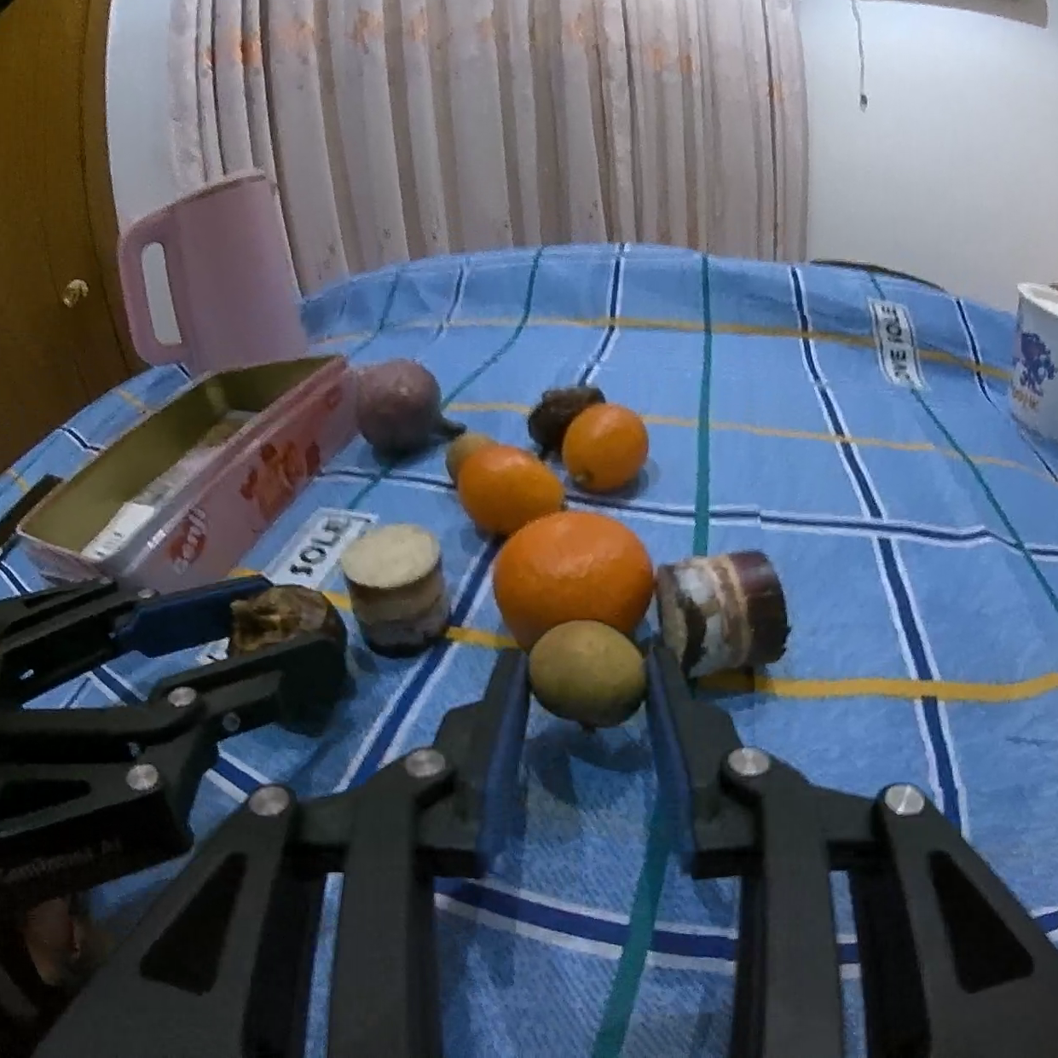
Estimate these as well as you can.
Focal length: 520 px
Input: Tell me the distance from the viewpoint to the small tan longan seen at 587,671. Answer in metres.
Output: 0.109 m
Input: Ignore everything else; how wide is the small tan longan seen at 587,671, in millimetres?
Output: 26 mm
